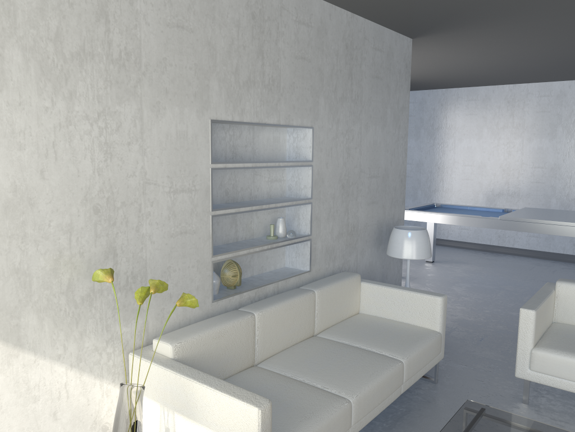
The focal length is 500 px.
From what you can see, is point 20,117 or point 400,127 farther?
point 400,127

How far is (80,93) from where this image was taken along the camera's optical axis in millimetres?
2024

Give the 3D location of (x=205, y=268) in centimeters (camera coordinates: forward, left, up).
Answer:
(267, 44, -28)

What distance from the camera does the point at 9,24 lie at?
1.79m

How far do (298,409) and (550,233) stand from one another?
3804 mm

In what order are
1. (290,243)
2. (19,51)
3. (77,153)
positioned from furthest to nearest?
1. (290,243)
2. (77,153)
3. (19,51)

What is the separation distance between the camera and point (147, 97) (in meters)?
2.28

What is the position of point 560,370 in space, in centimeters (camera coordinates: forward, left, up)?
(288, -158, -89)

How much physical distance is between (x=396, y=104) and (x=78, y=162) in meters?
2.95

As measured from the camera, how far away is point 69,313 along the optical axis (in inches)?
81.6

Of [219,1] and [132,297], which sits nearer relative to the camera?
[132,297]

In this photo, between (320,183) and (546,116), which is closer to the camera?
(320,183)

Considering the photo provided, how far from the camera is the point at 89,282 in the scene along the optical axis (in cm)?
213

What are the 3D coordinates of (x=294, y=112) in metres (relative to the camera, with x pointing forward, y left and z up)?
(3.15, -0.04, 0.66)

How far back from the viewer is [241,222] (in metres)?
3.17

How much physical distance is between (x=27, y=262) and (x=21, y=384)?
479 millimetres

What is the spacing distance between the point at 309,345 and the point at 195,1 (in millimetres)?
1971

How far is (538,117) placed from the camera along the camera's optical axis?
7064 mm

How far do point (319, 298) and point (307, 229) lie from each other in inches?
20.4

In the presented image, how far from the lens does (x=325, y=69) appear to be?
338cm

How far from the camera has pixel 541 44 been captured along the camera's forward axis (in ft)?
14.9

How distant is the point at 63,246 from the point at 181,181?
66cm

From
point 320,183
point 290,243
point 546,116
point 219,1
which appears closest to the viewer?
point 219,1
